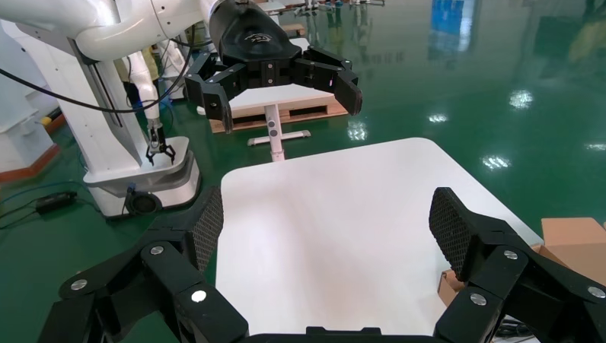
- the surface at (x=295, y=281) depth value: 0.6 metres
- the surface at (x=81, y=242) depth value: 1.7 metres
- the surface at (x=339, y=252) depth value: 0.6 metres
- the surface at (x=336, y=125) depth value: 2.4 metres
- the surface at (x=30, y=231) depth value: 1.9 metres
